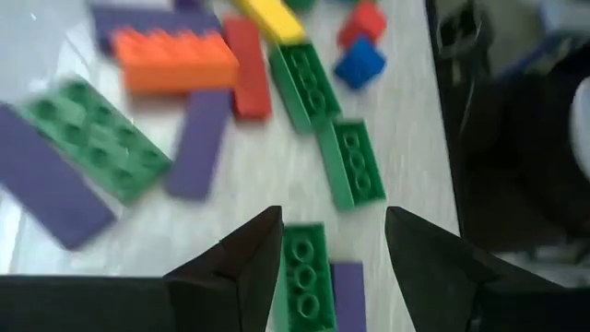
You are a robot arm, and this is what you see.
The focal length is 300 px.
Input: Report the depth value at pixel (458, 283). I need it in meters. Reply in plain English.
Output: Pixel (458, 283) sits about 0.062 m away.
Input: Report the depth value at pixel (156, 128). I need it in meters. Reply in plain English.
Output: Pixel (156, 128) sits about 0.183 m away.
Input: Report the depth value at pixel (359, 165). I need it in meters. Reply in plain English.
Output: Pixel (359, 165) sits about 0.216 m away.
Input: Report the depth value at pixel (317, 252). I need it in meters. Reply in plain English.
Output: Pixel (317, 252) sits about 0.181 m away.
Input: Report the depth value at pixel (124, 244). I need it in meters. Reply in plain English.
Output: Pixel (124, 244) sits about 0.161 m away.
Input: Report the depth value at pixel (27, 242). I need it in meters. Reply in plain English.
Output: Pixel (27, 242) sits about 0.143 m away.
